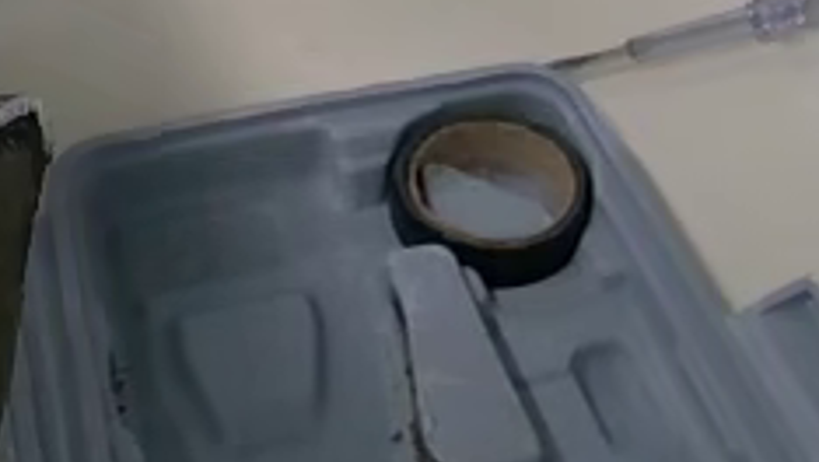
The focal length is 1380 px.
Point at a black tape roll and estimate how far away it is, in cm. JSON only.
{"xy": [512, 162], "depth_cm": 29.8}
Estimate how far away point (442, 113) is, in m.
0.304
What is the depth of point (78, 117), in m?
0.315
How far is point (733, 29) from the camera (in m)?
0.350
